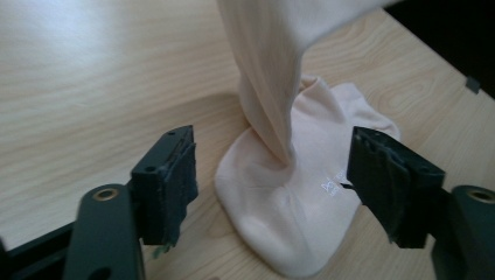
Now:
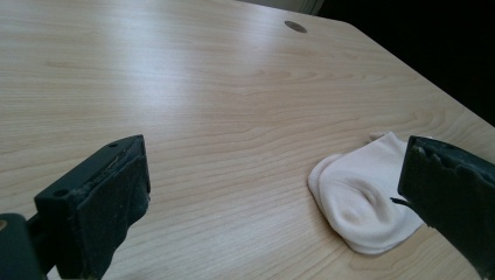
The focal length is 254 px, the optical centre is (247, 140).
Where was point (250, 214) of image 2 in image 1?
[43, 192]
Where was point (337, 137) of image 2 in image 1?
[222, 59]
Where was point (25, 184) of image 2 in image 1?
out of view
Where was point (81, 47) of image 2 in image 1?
out of view
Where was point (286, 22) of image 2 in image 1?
out of view
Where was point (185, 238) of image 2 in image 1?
out of view
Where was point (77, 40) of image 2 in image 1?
out of view
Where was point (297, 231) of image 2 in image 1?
hidden
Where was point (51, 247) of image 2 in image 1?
on the gripper
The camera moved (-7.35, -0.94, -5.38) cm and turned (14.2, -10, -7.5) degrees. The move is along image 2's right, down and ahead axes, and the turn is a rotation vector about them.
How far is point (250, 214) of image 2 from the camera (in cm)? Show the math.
Match in image 1: (43, 192)
Lens distortion: small
With the camera's turn undone = (43, 192) rotated by (-14.2, 10, 7.5) degrees = (89, 228)
Parallax in x = 89 - 250 = -161 px
Pixels from centre = 89 - 247 = -158 px
Depth = (focal length * move right - pixels from centre * move ahead) / parallax = (254 * (-7.35) - (-158) * (-5.38)) / (-161) = (-1866.9 - 850.04) / (-161) = -2716.94 / (-161) = 16.9 cm
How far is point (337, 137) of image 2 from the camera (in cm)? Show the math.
Match in image 1: (222, 59)
Lens distortion: small
With the camera's turn undone = (222, 59) rotated by (-14.2, 10, 7.5) degrees = (273, 125)
Parallax in x = 273 - 337 = -64 px
Pixels from centre = 273 - 247 = 26 px
Depth = (focal length * move right - pixels from centre * move ahead) / parallax = (254 * (-7.35) - 26 * (-5.38)) / (-64) = (-1866.9 - (-139.88)) / (-64) = -1727.02 / (-64) = 27.0 cm
